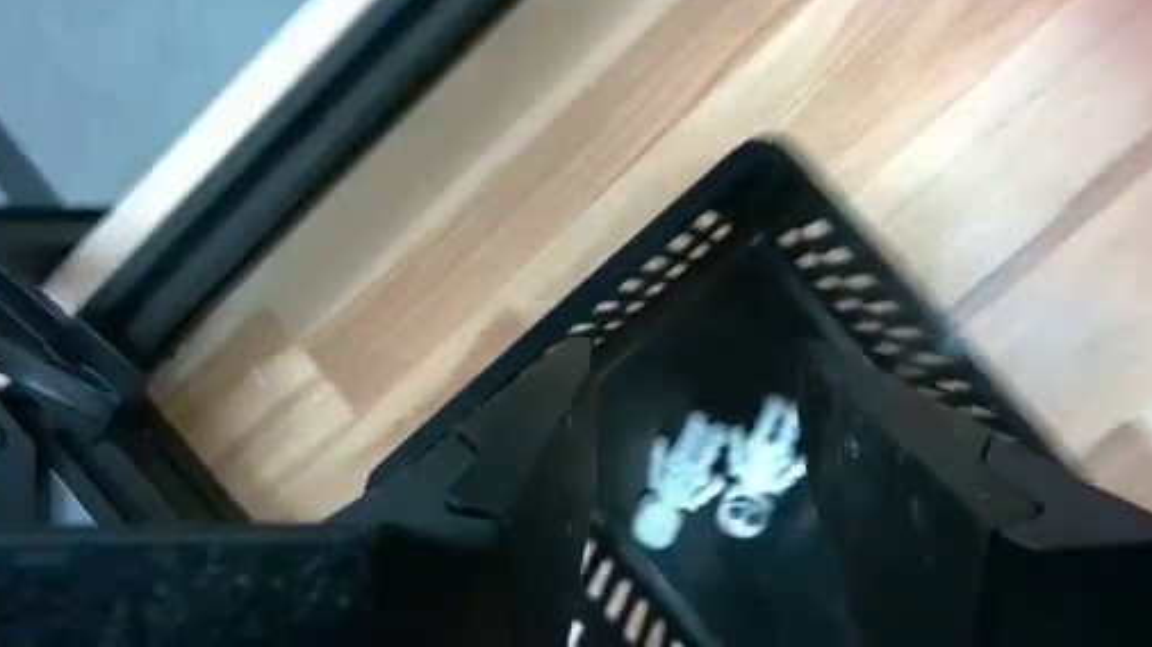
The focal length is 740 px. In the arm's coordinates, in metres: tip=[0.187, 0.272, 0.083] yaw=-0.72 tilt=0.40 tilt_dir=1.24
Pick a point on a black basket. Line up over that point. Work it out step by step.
Black basket: pixel (750, 279)
Going straight down, the gripper lands at: (723, 322)
Error right in the picture ~ 0.007 m
Error up in the picture ~ 0.012 m
Picture right, in the arm's axes = (cos(yaw), sin(yaw)) = (cos(-0.72), sin(-0.72)) = (0.752, -0.659)
Picture up, in the arm's axes = (-sin(yaw), cos(yaw)) = (0.659, 0.752)
Move = error right * picture right + error up * picture up = 0.007 * (0.752, -0.659) + 0.012 * (0.659, 0.752) = (0.013, 0.004) m
New position = tip + move = (0.187, 0.272) + (0.013, 0.004) = (0.200, 0.276) m
Distance to move = sqrt(0.013**2 + 0.004**2) = 0.014 m
Lined up already (within 0.02 m)? 0.014 < 0.02, so yes
